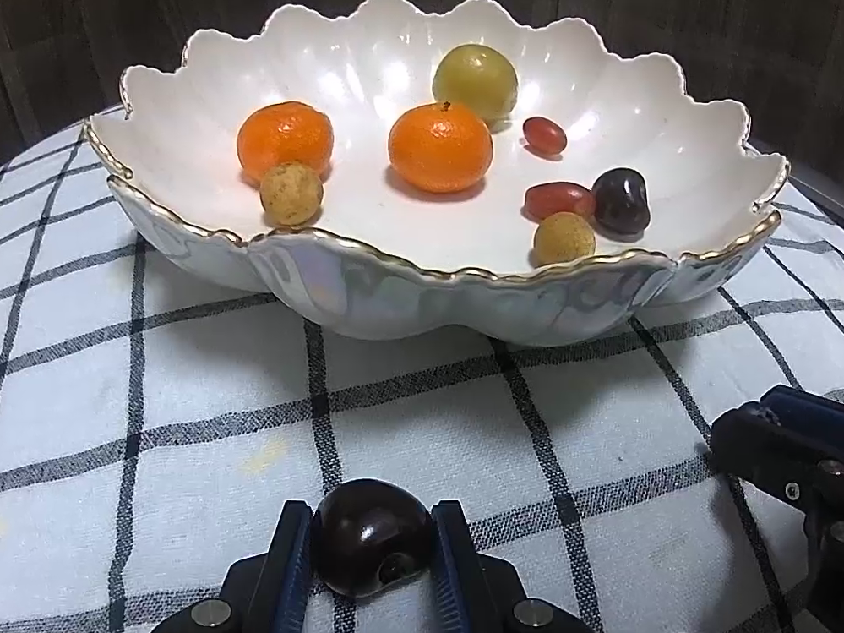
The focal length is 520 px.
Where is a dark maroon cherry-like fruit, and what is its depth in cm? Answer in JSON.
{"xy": [372, 549], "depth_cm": 10.8}
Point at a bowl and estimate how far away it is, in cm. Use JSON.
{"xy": [175, 89], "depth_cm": 20.8}
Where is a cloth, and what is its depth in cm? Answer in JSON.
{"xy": [38, 401], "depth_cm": 15.7}
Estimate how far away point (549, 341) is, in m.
0.134
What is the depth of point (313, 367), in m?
0.167
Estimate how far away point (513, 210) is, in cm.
21.2
